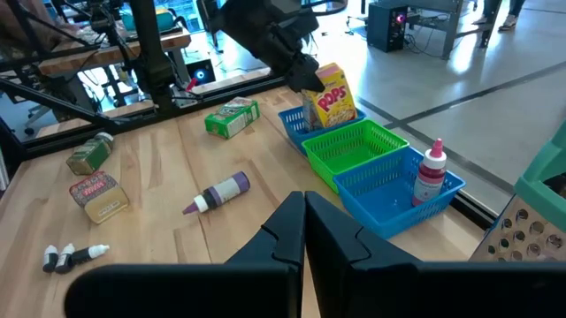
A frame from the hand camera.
(1) What horizontal direction, left or right, takes the box at (236, 114) to the red-capped bottle in this picture?
Solution: Right
(2) To bring the box at (236, 114) over to the red-capped bottle, does the robot need to move it down or up in the image?
Solution: Down
(3) If someone dragged the red-capped bottle to the box at (236, 114), would that drag bring the object closer to the camera or farther from it?
Solution: Farther
